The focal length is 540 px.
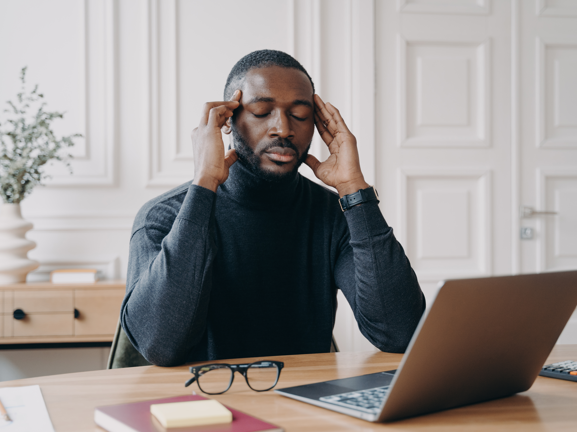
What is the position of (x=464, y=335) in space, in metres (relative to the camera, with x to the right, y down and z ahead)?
(0.19, 0.13, 0.58)

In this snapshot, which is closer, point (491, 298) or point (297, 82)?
point (491, 298)

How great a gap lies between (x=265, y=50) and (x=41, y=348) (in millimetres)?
1487

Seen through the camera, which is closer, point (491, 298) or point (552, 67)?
point (491, 298)

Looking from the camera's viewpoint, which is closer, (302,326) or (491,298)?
(491,298)

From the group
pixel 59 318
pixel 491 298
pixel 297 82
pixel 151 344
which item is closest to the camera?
pixel 491 298

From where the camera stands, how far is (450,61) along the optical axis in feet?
8.51

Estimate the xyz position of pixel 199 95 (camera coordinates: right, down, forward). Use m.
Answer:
(-0.41, -0.55, 2.46)

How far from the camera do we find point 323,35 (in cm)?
252

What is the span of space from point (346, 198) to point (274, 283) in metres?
0.27

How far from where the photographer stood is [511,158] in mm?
2632

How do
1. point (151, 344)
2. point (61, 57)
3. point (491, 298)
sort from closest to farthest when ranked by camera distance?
1. point (491, 298)
2. point (151, 344)
3. point (61, 57)

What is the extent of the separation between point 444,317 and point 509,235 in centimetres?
226

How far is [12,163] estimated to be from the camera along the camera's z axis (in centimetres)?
214

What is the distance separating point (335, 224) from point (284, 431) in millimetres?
815

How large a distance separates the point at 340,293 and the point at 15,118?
5.38 ft

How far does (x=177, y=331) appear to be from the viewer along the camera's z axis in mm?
944

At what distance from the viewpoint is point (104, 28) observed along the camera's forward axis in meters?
2.41

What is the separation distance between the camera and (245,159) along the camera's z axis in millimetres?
1247

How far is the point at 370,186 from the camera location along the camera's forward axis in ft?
3.85

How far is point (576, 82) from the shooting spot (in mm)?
2655

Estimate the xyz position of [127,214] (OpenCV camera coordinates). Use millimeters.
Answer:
(-717, -8, 2419)

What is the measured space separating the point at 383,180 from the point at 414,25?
30.1 inches
